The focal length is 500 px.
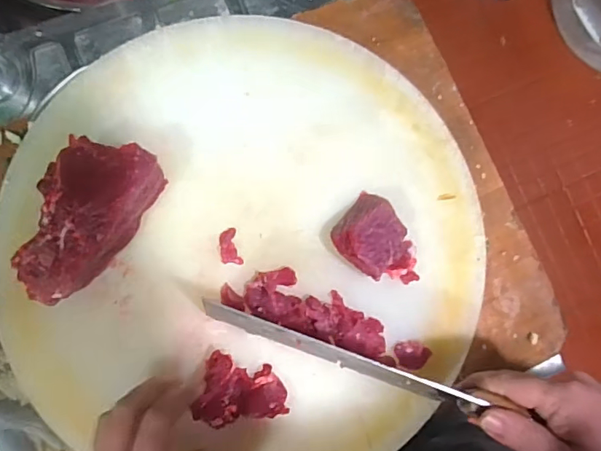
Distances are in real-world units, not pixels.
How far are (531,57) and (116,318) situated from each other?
1382 mm

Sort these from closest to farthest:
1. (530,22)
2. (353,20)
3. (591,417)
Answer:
(591,417)
(353,20)
(530,22)

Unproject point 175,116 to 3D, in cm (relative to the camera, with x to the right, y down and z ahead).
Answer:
(-11.1, -9.7, 44.7)

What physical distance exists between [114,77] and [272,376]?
0.29m

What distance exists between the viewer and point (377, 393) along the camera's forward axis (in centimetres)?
43.2

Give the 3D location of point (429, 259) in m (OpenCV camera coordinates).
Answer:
(0.114, 0.029, 0.444)

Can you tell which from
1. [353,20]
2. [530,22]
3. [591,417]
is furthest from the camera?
[530,22]

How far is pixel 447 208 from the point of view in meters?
0.45

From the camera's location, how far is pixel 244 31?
45.4 centimetres

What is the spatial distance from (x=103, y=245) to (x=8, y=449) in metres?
0.21

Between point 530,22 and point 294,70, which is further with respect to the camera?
point 530,22

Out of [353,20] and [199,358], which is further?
[353,20]

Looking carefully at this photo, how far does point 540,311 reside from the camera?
1.646 feet

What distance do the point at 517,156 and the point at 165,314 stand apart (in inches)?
48.13

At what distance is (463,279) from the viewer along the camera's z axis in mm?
451

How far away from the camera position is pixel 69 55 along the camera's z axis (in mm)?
520

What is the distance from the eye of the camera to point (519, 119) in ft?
4.47

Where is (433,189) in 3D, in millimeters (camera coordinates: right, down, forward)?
(120, -33, 453)

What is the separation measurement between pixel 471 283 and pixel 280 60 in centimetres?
26.5

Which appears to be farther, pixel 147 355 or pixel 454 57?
pixel 454 57

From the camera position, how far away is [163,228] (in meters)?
0.44

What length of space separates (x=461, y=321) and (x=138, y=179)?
30.0cm

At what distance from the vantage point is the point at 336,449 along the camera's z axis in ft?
1.39
